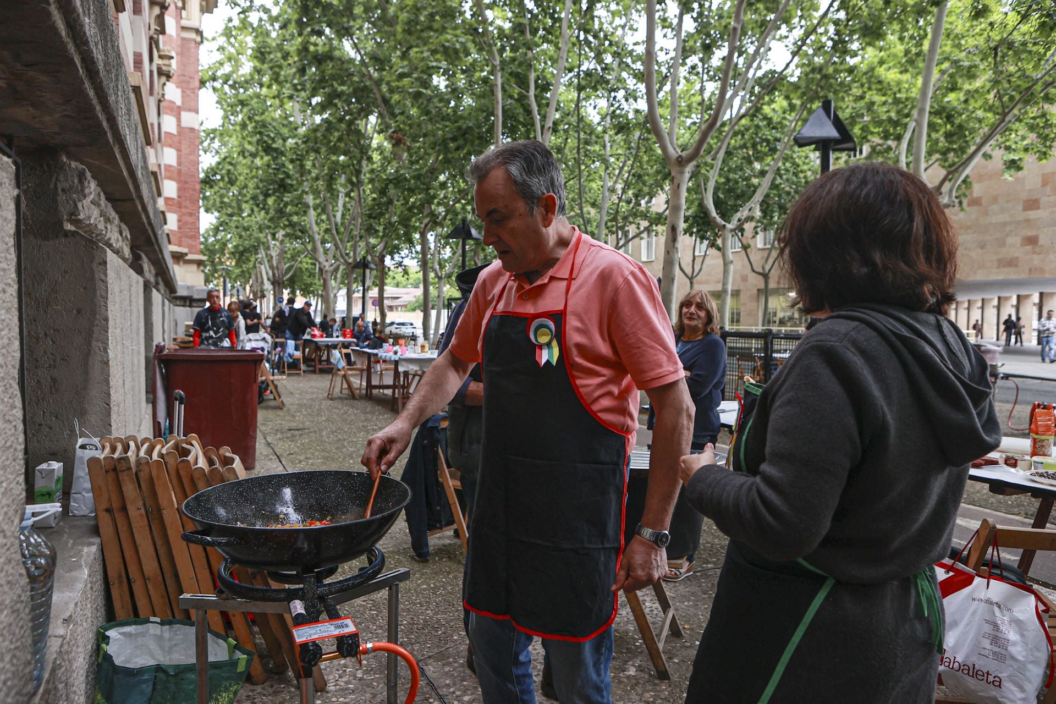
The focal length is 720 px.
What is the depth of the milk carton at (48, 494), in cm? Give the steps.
Opposite edges: (48, 461), (48, 527)
True span ≈ 27.5 cm
Span in the image = 527 − 461 = 66 px
Distance from the camera = focal length × true span ÷ span in the image = 720 × 27.5 ÷ 66 = 300.0 cm
